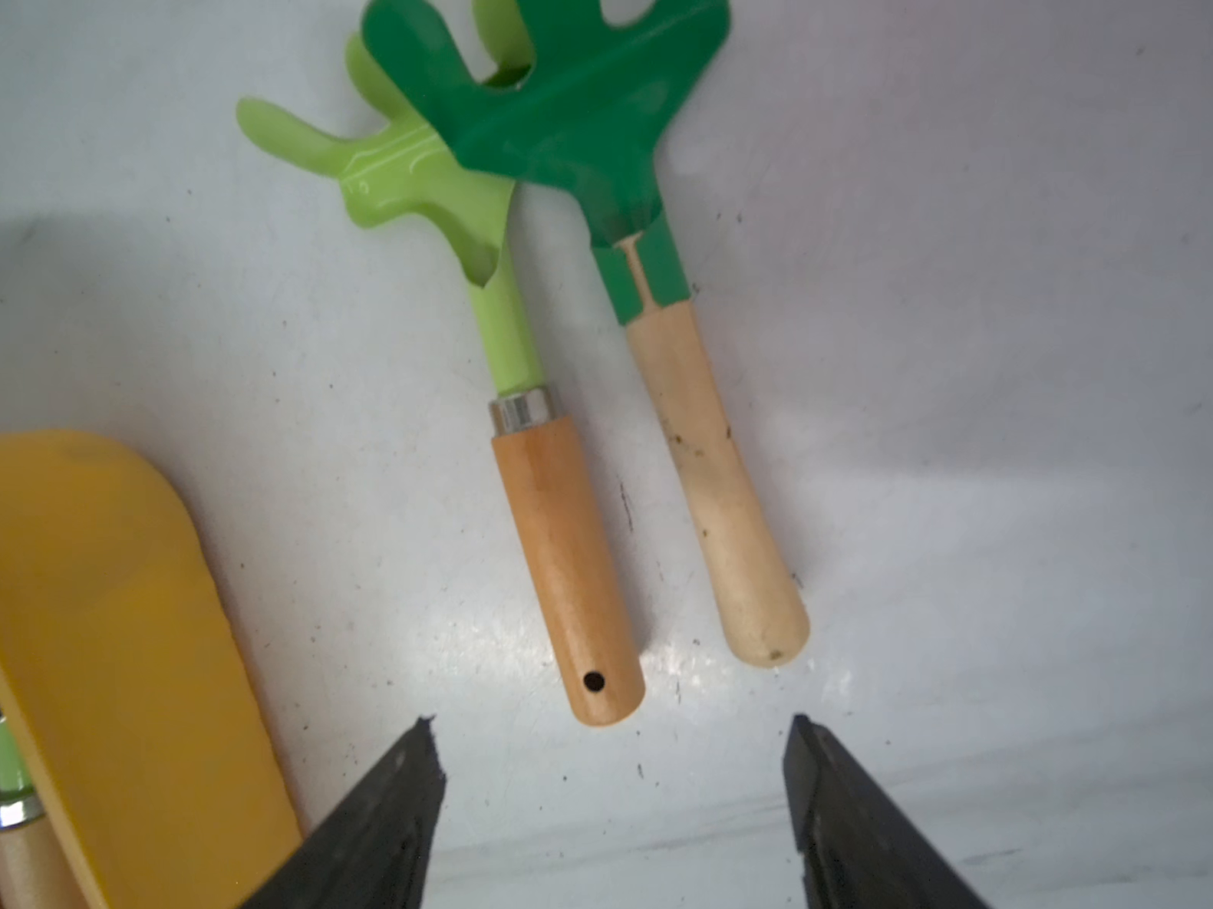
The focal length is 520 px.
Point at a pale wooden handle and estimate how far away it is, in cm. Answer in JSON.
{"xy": [721, 493], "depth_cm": 12.4}
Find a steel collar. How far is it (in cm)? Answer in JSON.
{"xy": [525, 410], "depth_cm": 12.8}
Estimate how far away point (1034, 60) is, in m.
0.111
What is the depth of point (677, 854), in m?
0.174
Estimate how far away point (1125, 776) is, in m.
0.141
